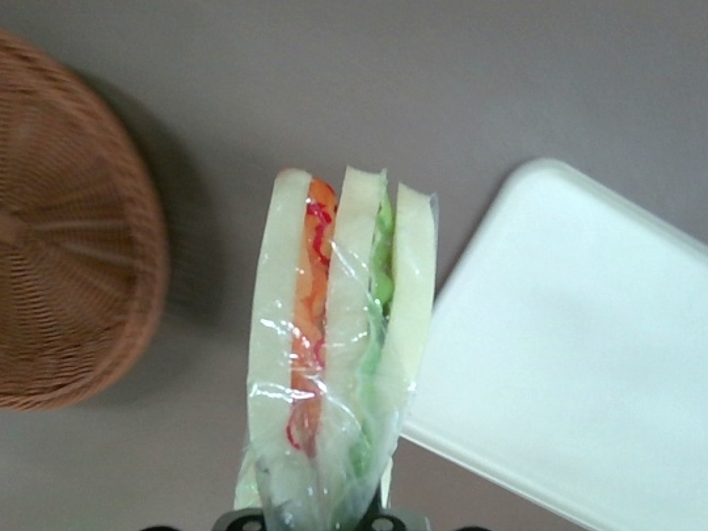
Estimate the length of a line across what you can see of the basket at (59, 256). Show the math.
True span ≈ 26.4 cm
Edges: (57, 63), (57, 407)
Span in pixels = 407 − 63 = 344 px
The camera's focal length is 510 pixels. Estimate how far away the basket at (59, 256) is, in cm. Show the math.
Distance from the camera = focal length × true span / span in pixels = 510 × 26.4 / 344 = 39.1 cm
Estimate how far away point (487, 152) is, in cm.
39.6
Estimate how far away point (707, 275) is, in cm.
41.6
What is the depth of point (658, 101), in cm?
37.8
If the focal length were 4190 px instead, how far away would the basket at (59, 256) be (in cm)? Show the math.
Distance from the camera = focal length × true span / span in pixels = 4190 × 26.4 / 344 = 321.6 cm
